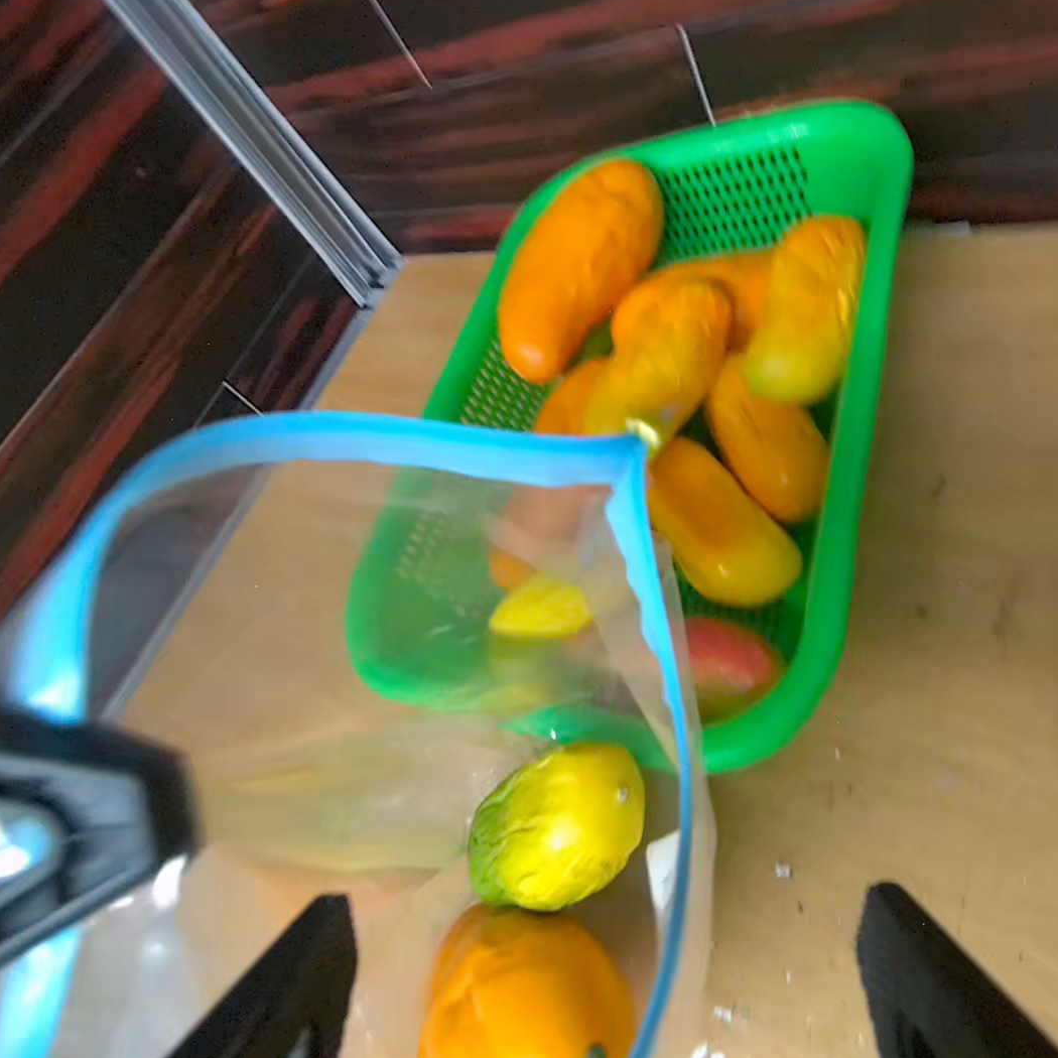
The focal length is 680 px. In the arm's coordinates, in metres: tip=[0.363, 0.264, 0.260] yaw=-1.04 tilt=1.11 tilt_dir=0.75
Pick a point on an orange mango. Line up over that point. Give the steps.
Orange mango: pixel (525, 1008)
Going straight down, the gripper lands at: (831, 1000)
Error right in the image: about -0.096 m
Error up in the image: about -0.005 m
Image right, in the arm's axes = (cos(yaw), sin(yaw)) = (cos(-1.04), sin(-1.04)) = (0.506, -0.862)
Image up, in the arm's axes = (-sin(yaw), cos(yaw)) = (0.862, 0.506)
Move = error right * image right + error up * image up = -0.096 * (0.506, -0.862) + (-0.005) * (0.862, 0.506) = (-0.053, 0.080) m
Target = tip + move = (0.363, 0.264) + (-0.053, 0.080) = (0.310, 0.344) m
Distance to move = sqrt((-0.053)^2 + 0.080^2) = 0.096 m
Lined up already (within 0.02 m)? 0.096 >= 0.02, so no
